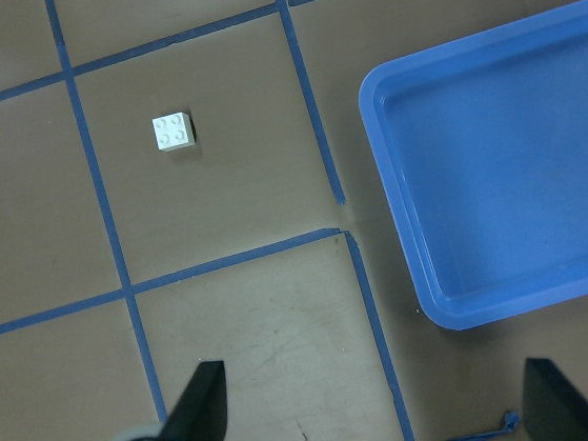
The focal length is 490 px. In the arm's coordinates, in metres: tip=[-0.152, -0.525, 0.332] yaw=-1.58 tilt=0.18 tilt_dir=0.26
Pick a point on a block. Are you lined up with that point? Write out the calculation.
Block: pixel (174, 133)
Going straight down, the gripper lands at: (371, 266)
Offset right in the image ≈ -0.196 m
Offset up in the image ≈ 0.139 m
Image right, in the arm's axes = (cos(yaw), sin(yaw)) = (cos(-1.58), sin(-1.58)) = (-0.009, -1.000)
Image up, in the arm's axes = (-sin(yaw), cos(yaw)) = (1.000, -0.009)
Move = offset right × image right + offset up × image up = -0.196 × (-0.009, -1.000) + 0.139 × (1.000, -0.009) = (0.141, 0.195) m
Goal = tip + move = (-0.152, -0.525) + (0.141, 0.195) = (-0.011, -0.330) m
Distance to move = √(0.141² + 0.195²) = 0.241 m
Lined up (within 0.02 m)? 0.241 ≥ 0.02, so no
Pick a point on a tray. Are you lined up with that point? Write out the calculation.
Tray: pixel (520, 135)
Going straight down, the gripper lands at: (371, 266)
Offset right in the image ≈ 0.153 m
Offset up in the image ≈ 0.130 m
Image right, in the arm's axes = (cos(yaw), sin(yaw)) = (cos(-1.58), sin(-1.58)) = (-0.009, -1.000)
Image up, in the arm's axes = (-sin(yaw), cos(yaw)) = (1.000, -0.009)
Move = offset right × image right + offset up × image up = 0.153 × (-0.009, -1.000) + 0.130 × (1.000, -0.009) = (0.129, -0.154) m
Goal = tip + move = (-0.152, -0.525) + (0.129, -0.154) = (-0.023, -0.679) m
Distance to move = √(0.129² + (-0.154)²) = 0.201 m
Lined up (within 0.02 m)? 0.201 ≥ 0.02, so no
